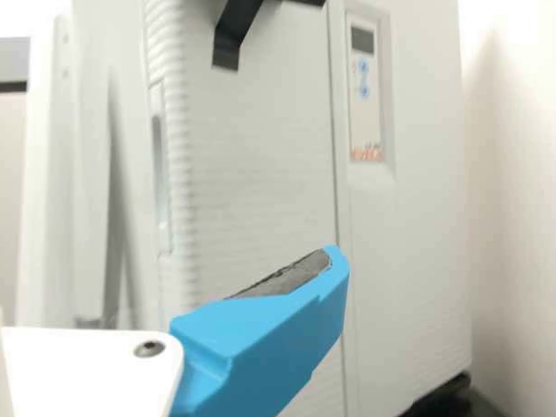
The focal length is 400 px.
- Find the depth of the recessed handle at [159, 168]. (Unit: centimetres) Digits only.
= 23.2
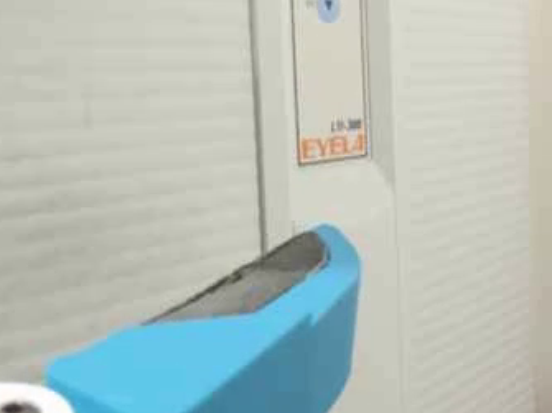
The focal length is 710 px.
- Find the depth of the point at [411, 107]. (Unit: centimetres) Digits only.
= 26.4
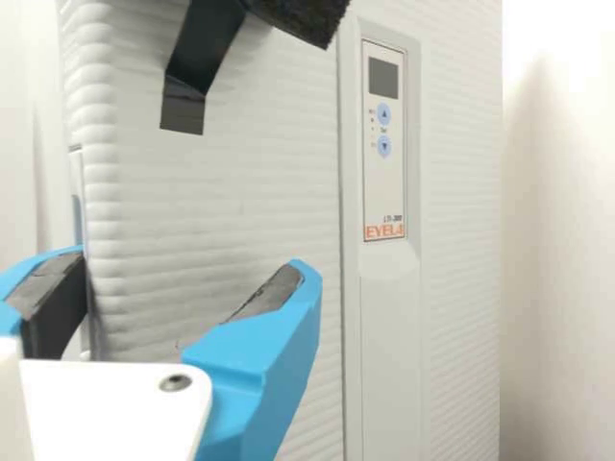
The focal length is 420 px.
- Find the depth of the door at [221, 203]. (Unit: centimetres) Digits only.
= 17.0
